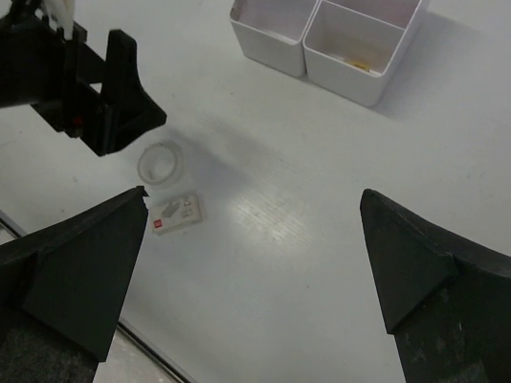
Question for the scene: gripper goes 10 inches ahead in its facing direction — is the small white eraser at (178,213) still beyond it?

No

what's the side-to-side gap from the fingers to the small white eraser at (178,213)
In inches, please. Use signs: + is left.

3.6

